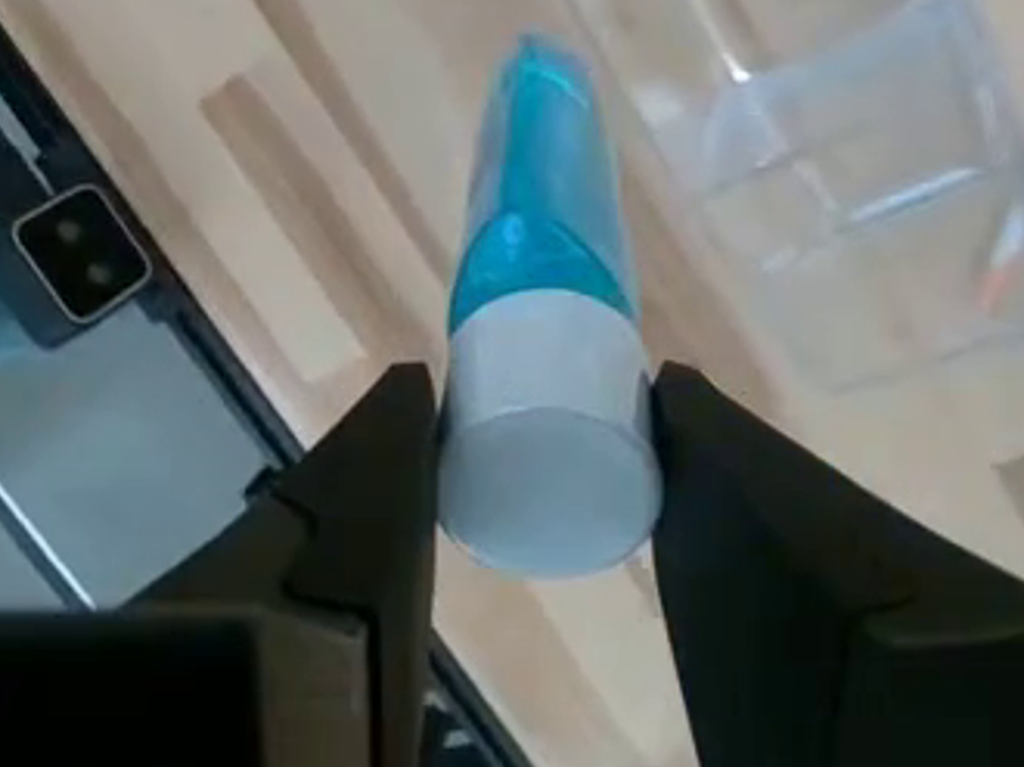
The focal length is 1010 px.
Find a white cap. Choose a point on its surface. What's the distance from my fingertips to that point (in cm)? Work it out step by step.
Where the fingertips would meet: at (541, 411), depth: about 10.9 cm
White cap: at (550, 492), depth: about 9.1 cm
Ahead = object depth - fingertip depth = 9.1 - 10.9 = -1.8 cm
Right of the fingertips: about -0.1 cm
Down from the fingertips: about 0.4 cm
Total distance = sqrt(ahead^2 + right^2 + down^2) = sqrt((-1.8)^2 + (-0.1)^2 + 0.4^2) = 1.8 cm
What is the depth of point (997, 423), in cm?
30.3
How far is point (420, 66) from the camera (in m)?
0.319
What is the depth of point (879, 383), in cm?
31.1
